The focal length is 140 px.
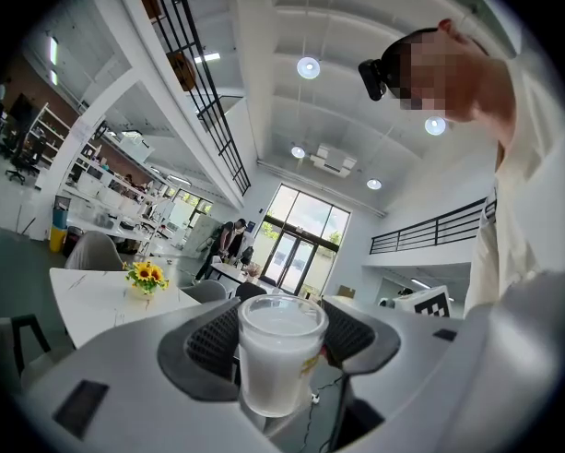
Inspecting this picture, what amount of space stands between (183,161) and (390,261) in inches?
290.45

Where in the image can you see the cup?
[279, 352]

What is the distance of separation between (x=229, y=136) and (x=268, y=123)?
230.0cm

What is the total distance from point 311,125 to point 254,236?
482.0cm

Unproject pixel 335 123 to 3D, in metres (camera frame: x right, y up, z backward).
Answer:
(1.782, 3.497, -3.927)

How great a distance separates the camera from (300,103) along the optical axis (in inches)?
148.80

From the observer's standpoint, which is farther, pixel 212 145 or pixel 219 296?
pixel 212 145

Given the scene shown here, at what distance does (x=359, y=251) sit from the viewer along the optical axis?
5.40 metres

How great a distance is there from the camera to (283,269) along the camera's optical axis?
5.55 meters

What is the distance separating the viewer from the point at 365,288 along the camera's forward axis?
5035 millimetres

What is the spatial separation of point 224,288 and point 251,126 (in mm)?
5222

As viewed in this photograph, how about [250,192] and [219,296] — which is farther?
[250,192]

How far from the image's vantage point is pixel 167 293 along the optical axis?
2.014ft

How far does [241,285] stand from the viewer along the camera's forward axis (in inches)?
62.47

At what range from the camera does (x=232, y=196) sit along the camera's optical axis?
4740 millimetres

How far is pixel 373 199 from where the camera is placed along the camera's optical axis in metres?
5.60

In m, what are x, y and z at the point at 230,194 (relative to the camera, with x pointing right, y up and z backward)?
(-1.780, 1.122, -4.571)

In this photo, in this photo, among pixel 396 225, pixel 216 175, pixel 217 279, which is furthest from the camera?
pixel 396 225
